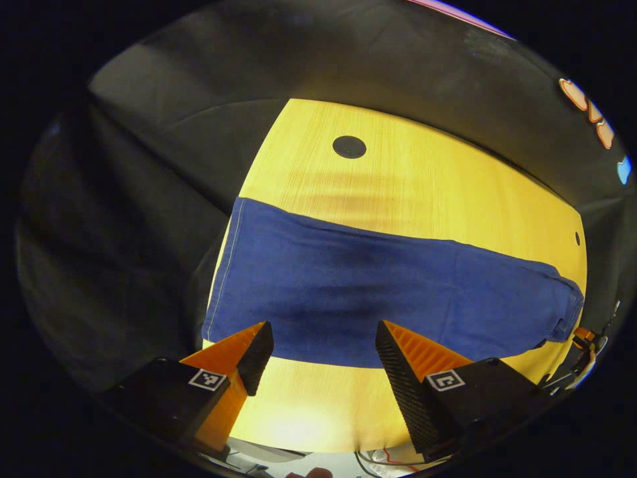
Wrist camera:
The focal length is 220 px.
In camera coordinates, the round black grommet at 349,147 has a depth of 261 mm.
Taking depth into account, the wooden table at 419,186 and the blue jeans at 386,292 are 164 mm apart.
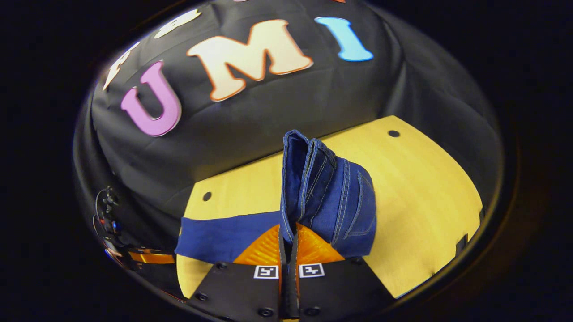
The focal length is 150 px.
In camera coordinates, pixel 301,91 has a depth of 470 mm.
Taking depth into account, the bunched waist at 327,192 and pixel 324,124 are 487 mm apart.
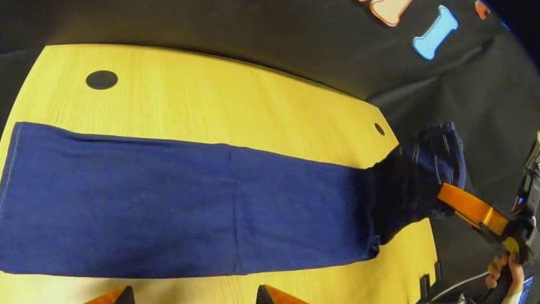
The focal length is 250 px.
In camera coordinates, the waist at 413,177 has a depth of 393 mm.
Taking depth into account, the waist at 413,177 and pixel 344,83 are 435 mm apart.
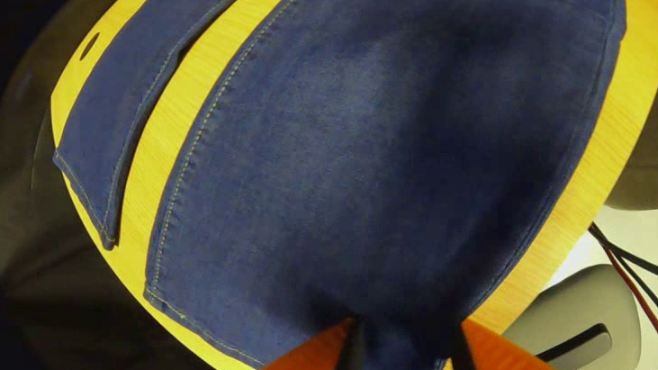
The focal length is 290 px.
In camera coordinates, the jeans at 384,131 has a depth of 114 mm.
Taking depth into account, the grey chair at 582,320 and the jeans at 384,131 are 463 mm apart.
